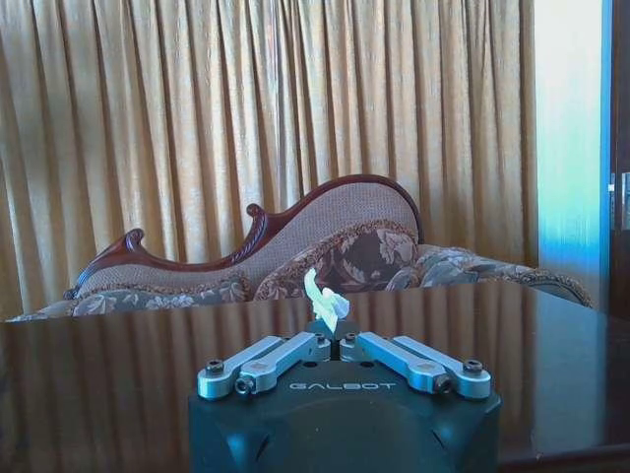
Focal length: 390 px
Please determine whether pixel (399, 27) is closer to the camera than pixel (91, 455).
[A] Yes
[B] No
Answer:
B
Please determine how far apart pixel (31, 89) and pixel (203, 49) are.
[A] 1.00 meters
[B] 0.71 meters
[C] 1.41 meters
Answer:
A
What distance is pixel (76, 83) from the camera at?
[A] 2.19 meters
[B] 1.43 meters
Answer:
A
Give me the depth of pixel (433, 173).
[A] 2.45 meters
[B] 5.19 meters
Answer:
A
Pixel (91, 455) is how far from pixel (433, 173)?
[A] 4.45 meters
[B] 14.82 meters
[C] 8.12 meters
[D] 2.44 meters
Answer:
D
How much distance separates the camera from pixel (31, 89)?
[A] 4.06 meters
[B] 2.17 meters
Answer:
B
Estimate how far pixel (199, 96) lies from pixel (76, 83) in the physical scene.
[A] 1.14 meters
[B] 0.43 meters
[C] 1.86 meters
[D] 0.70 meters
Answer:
D
